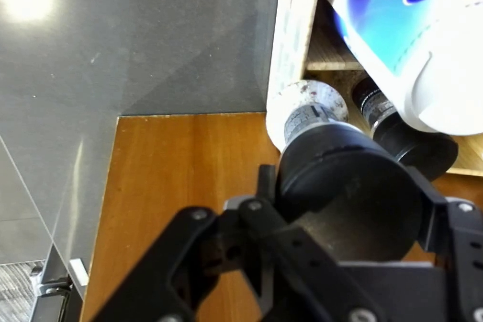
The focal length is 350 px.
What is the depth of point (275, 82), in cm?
36.0
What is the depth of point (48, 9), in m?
0.300
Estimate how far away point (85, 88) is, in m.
0.356
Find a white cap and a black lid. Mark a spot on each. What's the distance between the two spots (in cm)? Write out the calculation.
White cap: pixel (476, 81), depth ≈ 18.2 cm
Black lid: pixel (422, 150), depth ≈ 28.2 cm
Gap in the image plane ≈ 3.8 cm
Depth gap = 28.2 − 18.2 = 10.0 cm
Distance = √(gap in the image plane² + depth gap²) = √(3.8² + 10.0²) = 10.7 cm
